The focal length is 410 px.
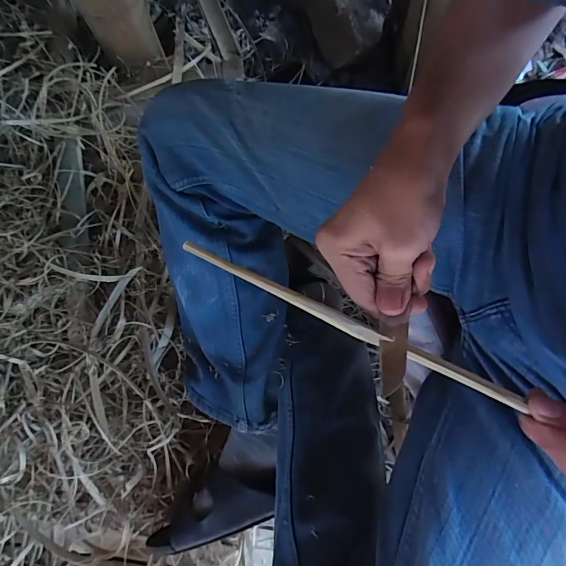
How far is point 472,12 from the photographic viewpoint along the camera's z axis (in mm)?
286

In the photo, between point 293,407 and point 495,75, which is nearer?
point 495,75

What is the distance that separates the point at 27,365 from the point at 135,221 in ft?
0.83

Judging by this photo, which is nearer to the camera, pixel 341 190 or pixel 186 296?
pixel 341 190

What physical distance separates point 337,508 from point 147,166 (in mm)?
417

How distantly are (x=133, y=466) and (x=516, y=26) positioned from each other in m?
0.63

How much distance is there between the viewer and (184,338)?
0.57 meters

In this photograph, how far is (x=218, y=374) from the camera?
1.752ft

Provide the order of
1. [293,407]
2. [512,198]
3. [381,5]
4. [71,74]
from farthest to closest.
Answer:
[381,5]
[71,74]
[293,407]
[512,198]

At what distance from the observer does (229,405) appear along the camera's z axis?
0.53 metres

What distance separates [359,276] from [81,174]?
1.752 feet

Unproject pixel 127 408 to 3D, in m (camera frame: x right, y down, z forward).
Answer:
(-0.221, 0.178, 0.578)

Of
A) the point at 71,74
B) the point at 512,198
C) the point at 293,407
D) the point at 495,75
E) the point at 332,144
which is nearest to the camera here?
the point at 495,75

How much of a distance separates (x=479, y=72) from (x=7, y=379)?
65.4cm

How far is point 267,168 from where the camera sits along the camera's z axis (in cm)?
39.9

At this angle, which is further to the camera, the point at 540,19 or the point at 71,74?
the point at 71,74

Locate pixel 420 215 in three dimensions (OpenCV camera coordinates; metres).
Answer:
(0.080, -0.039, 0.234)

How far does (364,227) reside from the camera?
0.24 meters

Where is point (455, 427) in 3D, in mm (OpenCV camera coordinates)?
(149, 125, 351)

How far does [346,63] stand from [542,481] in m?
0.70

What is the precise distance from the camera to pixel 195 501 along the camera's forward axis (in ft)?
1.74

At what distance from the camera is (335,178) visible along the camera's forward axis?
386 millimetres

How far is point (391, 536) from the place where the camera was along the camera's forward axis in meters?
0.36
